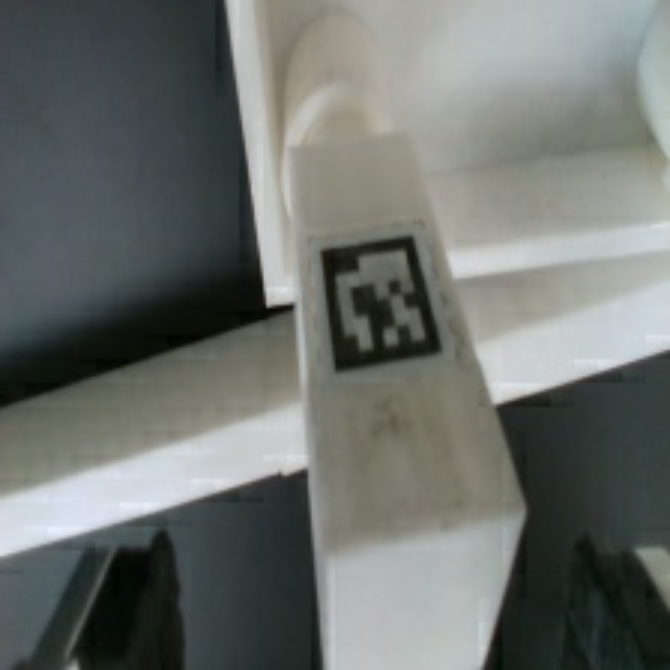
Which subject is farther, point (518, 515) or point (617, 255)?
point (617, 255)

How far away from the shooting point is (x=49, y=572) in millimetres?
259

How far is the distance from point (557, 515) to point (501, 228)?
154mm

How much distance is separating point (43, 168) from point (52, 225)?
14 millimetres

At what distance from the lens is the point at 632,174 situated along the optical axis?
156 mm

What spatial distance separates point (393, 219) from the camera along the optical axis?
0.099m

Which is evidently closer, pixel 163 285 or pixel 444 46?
pixel 444 46

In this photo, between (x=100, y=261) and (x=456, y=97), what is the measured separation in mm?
135

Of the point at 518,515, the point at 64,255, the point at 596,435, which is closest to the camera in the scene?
the point at 518,515

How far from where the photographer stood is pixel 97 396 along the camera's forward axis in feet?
0.649

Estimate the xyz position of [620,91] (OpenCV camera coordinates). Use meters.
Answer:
(0.093, -0.045, 0.158)

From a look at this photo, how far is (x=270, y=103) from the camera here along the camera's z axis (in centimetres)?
13.2

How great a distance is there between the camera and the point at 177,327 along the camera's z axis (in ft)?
0.638

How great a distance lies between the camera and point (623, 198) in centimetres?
15.2

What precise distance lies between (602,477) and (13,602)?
328 mm

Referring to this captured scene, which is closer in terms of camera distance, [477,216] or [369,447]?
[369,447]

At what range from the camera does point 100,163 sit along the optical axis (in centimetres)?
16.4

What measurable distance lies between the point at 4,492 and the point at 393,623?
18.0 centimetres

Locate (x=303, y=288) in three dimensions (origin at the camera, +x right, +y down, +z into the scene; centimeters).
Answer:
(-0.7, -0.4, 9.1)

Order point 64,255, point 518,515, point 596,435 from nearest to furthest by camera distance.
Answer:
1. point 518,515
2. point 64,255
3. point 596,435

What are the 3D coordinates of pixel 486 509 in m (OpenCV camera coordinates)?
(0.021, 0.015, 0.069)

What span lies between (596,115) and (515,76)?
31mm

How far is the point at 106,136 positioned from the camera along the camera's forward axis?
16.0 cm
